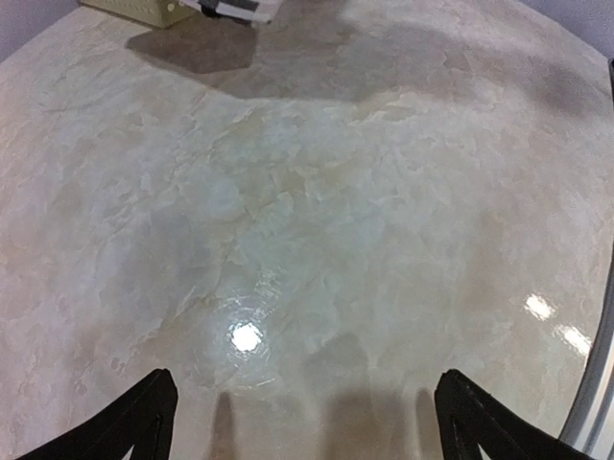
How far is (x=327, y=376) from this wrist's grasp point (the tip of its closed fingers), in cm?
5.2

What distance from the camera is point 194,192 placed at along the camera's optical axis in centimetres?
18.6

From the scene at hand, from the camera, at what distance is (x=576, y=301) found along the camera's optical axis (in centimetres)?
15.4

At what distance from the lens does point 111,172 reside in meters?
0.19

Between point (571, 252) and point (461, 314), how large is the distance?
4.05 inches

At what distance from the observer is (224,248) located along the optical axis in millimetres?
170

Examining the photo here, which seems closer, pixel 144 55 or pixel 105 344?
pixel 105 344

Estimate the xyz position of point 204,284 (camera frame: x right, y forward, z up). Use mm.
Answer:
(-51, 160, -31)

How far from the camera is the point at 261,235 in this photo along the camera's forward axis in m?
0.17

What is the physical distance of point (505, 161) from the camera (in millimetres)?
202

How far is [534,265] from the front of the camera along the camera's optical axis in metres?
0.17

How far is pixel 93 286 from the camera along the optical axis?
0.514 ft

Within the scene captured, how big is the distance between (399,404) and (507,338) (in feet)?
0.23

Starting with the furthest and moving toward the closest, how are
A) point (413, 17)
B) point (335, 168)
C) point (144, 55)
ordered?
point (413, 17) → point (144, 55) → point (335, 168)

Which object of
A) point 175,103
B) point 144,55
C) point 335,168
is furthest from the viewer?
point 144,55

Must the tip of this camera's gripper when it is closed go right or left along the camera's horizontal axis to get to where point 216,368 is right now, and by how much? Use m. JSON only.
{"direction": "left", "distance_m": 0.042}

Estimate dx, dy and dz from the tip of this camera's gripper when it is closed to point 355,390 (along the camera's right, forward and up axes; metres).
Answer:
(0.023, 0.045, -0.025)

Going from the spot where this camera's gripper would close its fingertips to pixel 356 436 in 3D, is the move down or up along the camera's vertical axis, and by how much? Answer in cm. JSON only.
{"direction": "down", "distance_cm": 4.5}

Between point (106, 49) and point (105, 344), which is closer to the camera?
point (105, 344)

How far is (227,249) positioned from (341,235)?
61 millimetres

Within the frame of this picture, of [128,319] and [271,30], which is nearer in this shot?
[128,319]

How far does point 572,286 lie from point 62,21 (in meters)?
0.65

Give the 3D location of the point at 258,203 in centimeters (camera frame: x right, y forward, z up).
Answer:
(-2.6, 18.3, 1.2)

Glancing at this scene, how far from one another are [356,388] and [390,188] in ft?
0.37

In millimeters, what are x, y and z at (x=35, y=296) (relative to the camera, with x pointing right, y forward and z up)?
(-167, 151, -45)

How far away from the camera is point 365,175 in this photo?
0.631ft

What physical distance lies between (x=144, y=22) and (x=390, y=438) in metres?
0.42
